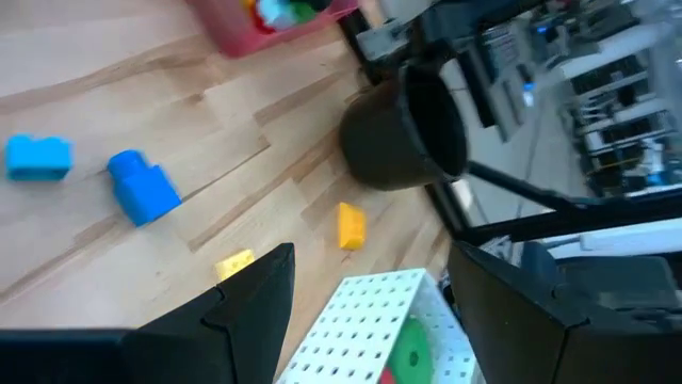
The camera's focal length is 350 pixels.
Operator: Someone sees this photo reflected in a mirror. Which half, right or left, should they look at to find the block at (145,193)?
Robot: Right
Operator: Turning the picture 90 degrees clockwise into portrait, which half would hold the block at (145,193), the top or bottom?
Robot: Top
